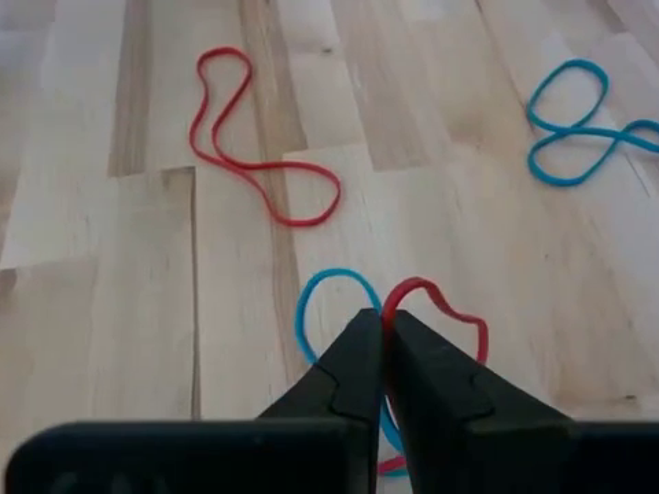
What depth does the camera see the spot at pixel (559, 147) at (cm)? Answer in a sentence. Relative to the camera, the spot at pixel (559, 147) sits at a depth of 22.3cm.
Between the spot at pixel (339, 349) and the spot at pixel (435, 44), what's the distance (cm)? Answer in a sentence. The actual distance between the spot at pixel (339, 349) and the spot at pixel (435, 44) is close to 23.7cm.
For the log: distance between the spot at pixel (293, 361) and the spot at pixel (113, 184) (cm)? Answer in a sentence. The straight-line distance between the spot at pixel (293, 361) and the spot at pixel (113, 184) is 12.6cm.
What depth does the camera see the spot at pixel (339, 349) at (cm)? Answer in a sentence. Seen from the camera, the spot at pixel (339, 349) lies at a depth of 8.1cm.
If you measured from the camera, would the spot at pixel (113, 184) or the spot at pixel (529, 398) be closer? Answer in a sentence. Comparing the spot at pixel (113, 184) with the spot at pixel (529, 398), the nearer to the camera is the spot at pixel (529, 398).
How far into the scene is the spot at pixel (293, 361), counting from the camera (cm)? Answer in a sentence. In this image, the depth of the spot at pixel (293, 361) is roughly 17.4cm.
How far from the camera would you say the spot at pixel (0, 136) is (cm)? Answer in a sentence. Judging by eye, the spot at pixel (0, 136) is 23.6cm from the camera.
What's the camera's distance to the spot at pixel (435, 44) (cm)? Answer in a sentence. Along the camera's viewing axis, the spot at pixel (435, 44) is 26.3cm out.
